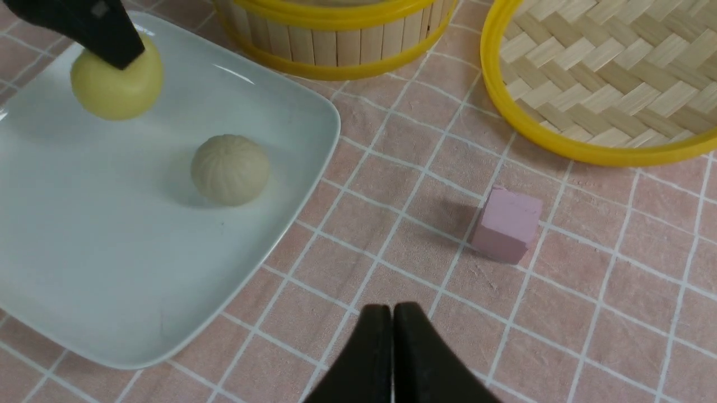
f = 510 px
- How much distance separates the camera from pixel [516, 195], in centimeters? Reply in plain English.
- About 33.8cm.
- What's the range from the camera to pixel [139, 24], in centimeters? Reply in plain English.
- Around 43.8cm.
- Compare the depth of pixel [57, 308] and pixel [254, 92]. Which is farther? Reply in plain English.
- Pixel [254, 92] lies farther out.
- Checking: how far is pixel [256, 23] from my camera right now, in centimeters? Reply in plain English.
- Somewhere near 40.3cm.
- Given 90cm, is pixel [258, 196] nearer the camera than that?
- Yes.
- So how far away from us is pixel [13, 357] in this picture, in centimeters? Reply in plain English.
- I'd say 31.7cm.
